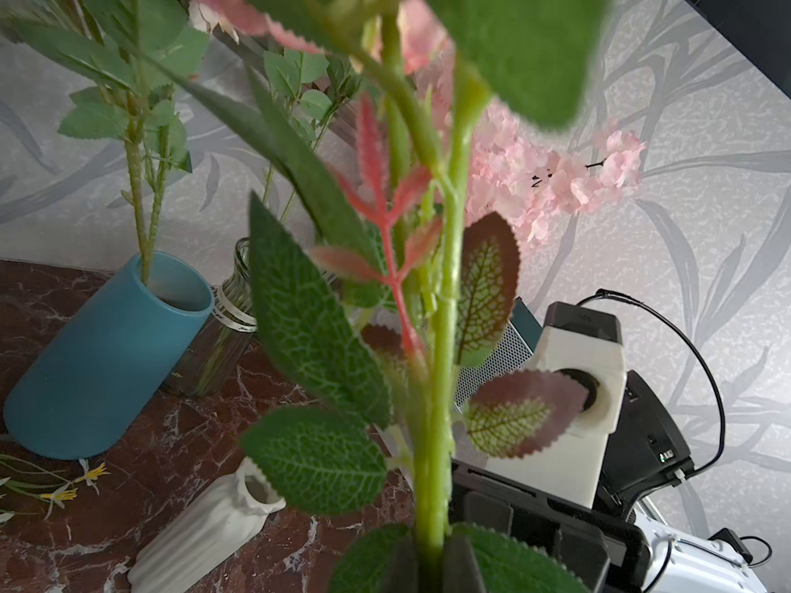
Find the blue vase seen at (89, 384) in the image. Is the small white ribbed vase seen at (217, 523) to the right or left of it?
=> right
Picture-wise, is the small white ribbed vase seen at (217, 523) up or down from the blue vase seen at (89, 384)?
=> down
